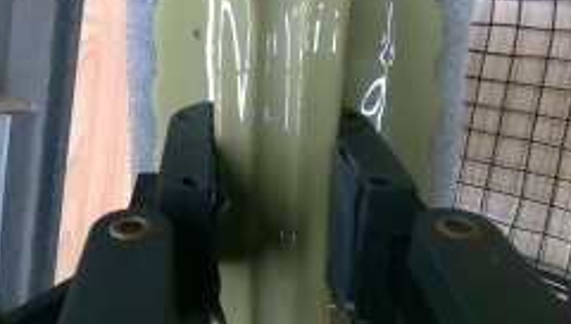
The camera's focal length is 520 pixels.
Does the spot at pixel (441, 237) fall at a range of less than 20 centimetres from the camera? Yep.
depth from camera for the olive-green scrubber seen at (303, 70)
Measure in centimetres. 8.1 centimetres.
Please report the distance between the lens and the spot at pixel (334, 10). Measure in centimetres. 7.9 centimetres.
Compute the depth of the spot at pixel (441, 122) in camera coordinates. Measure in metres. 0.104 metres.
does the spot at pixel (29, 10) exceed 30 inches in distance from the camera Yep.
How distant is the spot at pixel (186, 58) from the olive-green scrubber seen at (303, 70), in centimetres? 2.5 centimetres.
